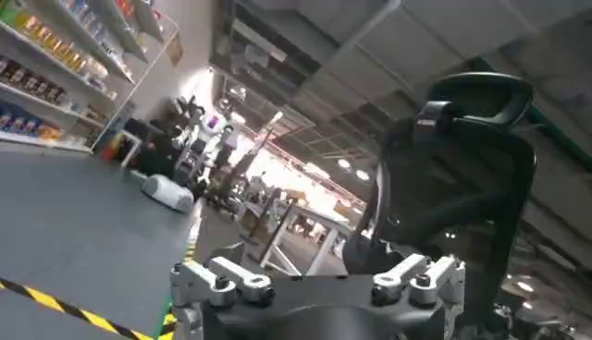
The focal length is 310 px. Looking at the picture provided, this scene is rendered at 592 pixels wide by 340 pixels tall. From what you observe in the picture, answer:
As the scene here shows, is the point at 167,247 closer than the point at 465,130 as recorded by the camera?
No

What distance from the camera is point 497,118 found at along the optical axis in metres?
0.70

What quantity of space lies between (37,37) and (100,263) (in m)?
1.64

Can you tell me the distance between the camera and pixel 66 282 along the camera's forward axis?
1.15 meters

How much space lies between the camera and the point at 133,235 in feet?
6.96

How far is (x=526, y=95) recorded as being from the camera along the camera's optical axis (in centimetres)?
71.2

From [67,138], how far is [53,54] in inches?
50.74

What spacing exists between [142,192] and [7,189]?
2313 mm

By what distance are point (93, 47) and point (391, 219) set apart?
3100mm

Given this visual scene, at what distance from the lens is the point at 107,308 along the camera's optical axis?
1.14 metres

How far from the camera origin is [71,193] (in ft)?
7.31

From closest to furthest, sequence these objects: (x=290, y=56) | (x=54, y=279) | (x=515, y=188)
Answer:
(x=515, y=188)
(x=54, y=279)
(x=290, y=56)

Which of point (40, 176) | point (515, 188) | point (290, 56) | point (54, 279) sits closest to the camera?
point (515, 188)

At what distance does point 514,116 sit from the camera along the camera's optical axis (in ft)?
2.32

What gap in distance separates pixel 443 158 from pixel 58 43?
279.0cm

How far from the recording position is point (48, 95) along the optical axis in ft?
7.92

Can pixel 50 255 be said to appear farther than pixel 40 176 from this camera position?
No

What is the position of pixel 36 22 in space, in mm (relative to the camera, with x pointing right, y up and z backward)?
(-1680, 979, -1940)

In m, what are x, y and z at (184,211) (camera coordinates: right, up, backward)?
(-1.536, -0.468, -4.078)

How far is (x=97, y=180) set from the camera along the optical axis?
3.10m

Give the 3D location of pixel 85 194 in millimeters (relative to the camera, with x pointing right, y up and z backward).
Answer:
(-1693, -146, -2399)

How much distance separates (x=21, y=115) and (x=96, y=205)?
0.87m

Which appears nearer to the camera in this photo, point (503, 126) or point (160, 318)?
point (503, 126)
